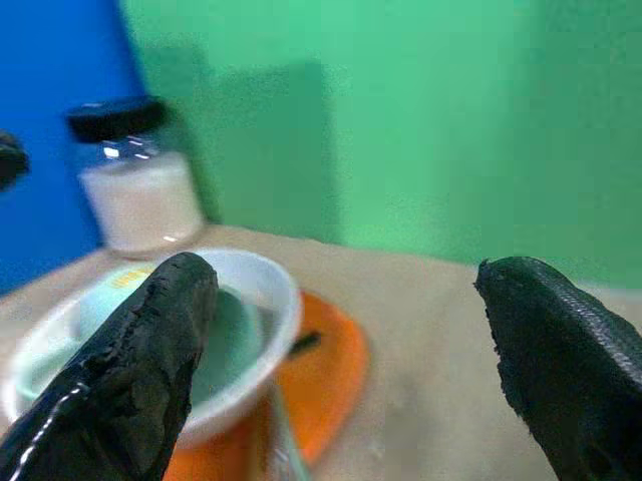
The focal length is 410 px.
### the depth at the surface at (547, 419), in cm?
7.3 cm, roughly.

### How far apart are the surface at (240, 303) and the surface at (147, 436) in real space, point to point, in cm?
roughly 19.5 cm

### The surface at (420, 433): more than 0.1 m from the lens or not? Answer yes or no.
yes

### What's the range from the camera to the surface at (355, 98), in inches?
About 13.3 in.

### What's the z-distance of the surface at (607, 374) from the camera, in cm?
It's roughly 6.1 cm from the lens.

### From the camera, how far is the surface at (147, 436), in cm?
About 6.4 cm from the camera.

